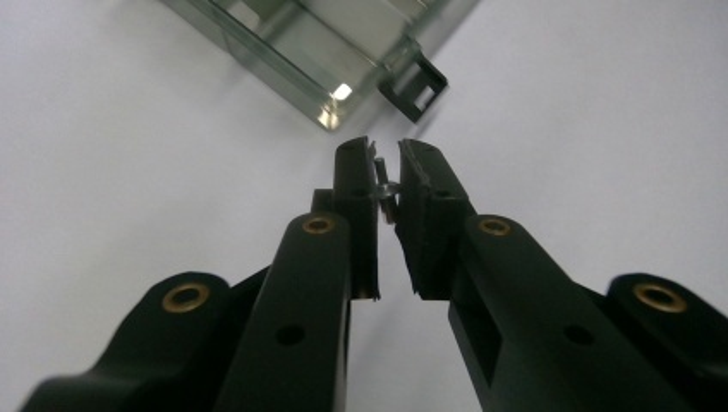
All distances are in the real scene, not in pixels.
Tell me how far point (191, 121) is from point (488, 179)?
0.15 m

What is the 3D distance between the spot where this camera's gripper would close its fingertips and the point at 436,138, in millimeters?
96

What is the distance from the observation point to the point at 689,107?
225mm

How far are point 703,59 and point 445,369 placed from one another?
251 mm

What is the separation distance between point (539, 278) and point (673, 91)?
0.24 metres

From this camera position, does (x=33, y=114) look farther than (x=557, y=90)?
No

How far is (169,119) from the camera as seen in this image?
17.3 centimetres

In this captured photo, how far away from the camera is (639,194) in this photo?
0.21m

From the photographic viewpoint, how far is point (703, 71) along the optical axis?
232mm

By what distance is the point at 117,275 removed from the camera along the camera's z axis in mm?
157

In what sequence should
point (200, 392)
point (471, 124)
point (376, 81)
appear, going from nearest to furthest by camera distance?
point (200, 392), point (376, 81), point (471, 124)

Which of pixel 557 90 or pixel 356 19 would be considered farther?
pixel 557 90

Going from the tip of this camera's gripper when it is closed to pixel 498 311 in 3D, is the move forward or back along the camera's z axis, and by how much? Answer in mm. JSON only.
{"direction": "back", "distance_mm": 44}

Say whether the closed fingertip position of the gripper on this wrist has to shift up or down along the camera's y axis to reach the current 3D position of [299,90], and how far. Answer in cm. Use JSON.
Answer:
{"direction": "up", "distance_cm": 4.2}

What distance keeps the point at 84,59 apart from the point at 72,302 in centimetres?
11.0

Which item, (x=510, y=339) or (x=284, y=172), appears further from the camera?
(x=284, y=172)

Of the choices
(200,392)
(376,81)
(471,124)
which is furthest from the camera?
(471,124)

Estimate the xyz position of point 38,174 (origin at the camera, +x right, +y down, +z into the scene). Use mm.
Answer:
(-140, -14, 159)

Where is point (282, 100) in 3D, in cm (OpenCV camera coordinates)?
(-4.0, -5.2, 18.3)

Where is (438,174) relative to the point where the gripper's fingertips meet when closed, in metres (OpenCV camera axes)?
(0.014, -0.003, -0.013)

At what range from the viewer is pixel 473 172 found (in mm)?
192

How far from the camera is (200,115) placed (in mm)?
175

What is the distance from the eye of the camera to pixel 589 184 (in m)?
0.20

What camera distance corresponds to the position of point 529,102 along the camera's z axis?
0.675 ft

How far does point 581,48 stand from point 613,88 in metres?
0.03

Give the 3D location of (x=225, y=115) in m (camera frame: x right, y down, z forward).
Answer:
(-0.066, -0.043, 0.177)

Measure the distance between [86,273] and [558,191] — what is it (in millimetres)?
227
